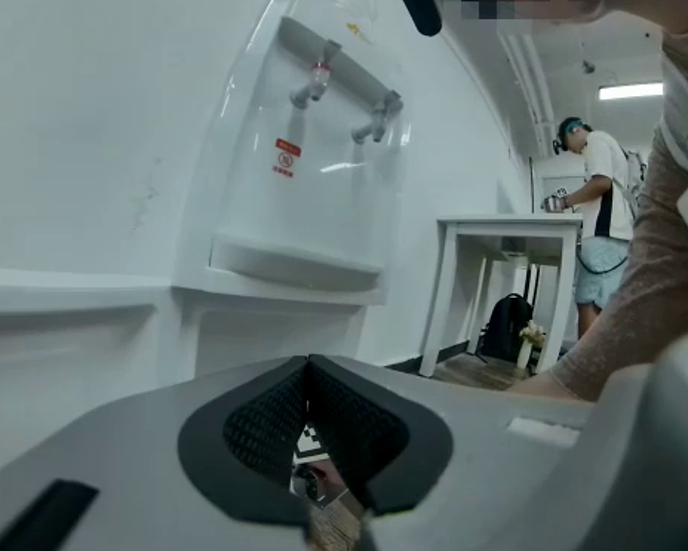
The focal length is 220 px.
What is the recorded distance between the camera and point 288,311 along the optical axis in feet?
0.951

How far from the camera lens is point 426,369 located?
3.492 ft

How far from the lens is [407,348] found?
1026 mm

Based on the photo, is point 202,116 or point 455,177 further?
point 455,177

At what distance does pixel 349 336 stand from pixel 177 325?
0.871 feet

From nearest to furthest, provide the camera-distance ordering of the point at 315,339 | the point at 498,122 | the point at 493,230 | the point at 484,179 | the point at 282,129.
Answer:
the point at 282,129 < the point at 315,339 < the point at 493,230 < the point at 484,179 < the point at 498,122

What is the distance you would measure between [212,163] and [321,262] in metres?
0.142

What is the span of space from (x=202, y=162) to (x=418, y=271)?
3.102 feet

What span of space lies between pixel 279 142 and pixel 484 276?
5.967 ft

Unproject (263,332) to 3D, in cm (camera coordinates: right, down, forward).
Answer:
(-10.2, 7.6, 27.7)

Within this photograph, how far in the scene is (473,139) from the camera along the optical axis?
1371 millimetres

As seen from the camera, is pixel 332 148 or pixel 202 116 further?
pixel 202 116

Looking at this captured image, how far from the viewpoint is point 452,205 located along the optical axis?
116.2cm

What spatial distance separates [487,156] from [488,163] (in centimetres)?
6.4

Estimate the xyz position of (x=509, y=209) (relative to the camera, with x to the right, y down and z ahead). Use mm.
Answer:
(1924, -687, 2261)

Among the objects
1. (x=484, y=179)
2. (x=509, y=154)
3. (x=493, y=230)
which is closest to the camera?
(x=493, y=230)

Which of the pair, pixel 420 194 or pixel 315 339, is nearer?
pixel 315 339

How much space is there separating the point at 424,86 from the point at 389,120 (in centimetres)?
95.6

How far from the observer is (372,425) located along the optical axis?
6.8cm

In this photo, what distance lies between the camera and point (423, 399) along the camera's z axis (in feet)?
0.224

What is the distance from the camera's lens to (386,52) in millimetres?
283

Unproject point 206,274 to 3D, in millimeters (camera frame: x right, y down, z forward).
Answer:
(-123, 2, 180)

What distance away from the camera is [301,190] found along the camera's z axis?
0.263m
